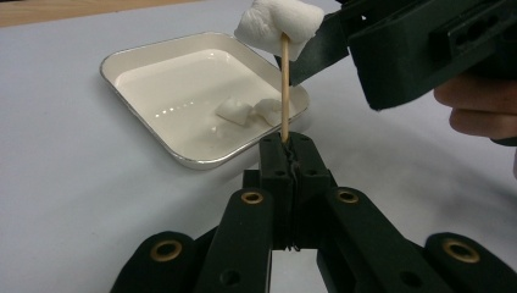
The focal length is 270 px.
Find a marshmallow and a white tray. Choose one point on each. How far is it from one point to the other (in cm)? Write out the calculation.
Marshmallow: pixel (234, 110), depth ≈ 23.8 cm
White tray: pixel (173, 77), depth ≈ 26.0 cm
Difference in the image plane ≈ 7.2 cm
Depth difference = 26.0 - 23.8 = 2.2 cm
Straight-line distance = sqrt(difference in the image plane^2 + depth difference^2) = sqrt(7.2^2 + 2.2^2) = 7.5 cm
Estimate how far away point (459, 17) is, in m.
0.076
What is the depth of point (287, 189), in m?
0.079
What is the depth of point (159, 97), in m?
0.238
